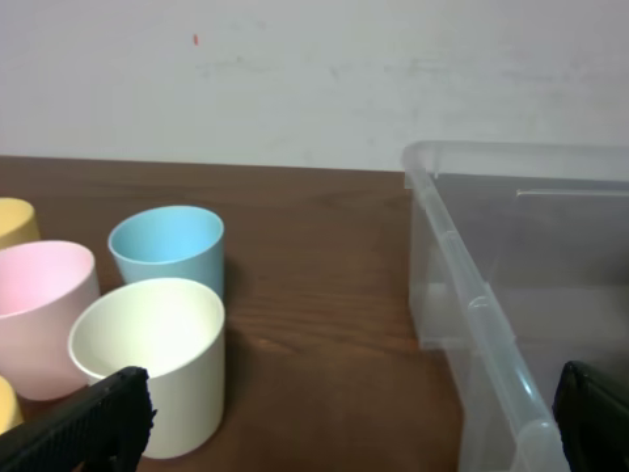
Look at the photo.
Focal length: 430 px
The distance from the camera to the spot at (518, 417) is 12.6 centimetres.
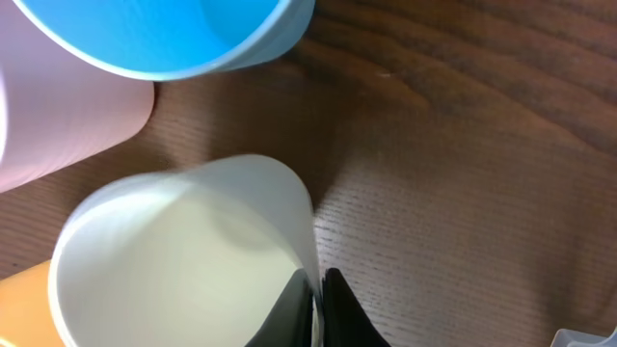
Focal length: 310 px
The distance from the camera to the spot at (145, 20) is 10.2 centimetres.
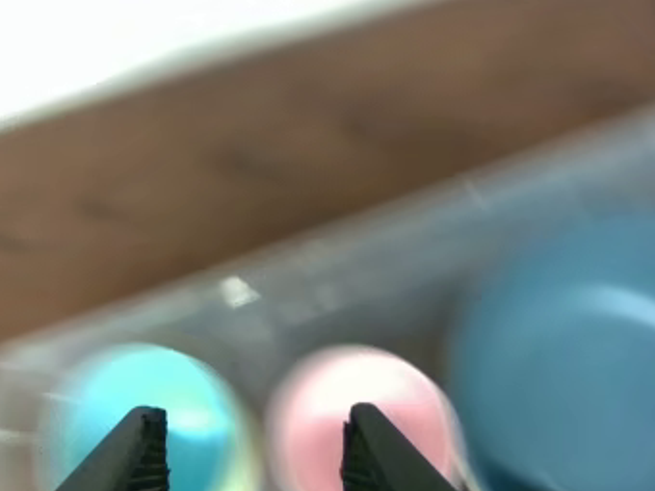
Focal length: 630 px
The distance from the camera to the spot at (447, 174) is 44.5 centimetres.
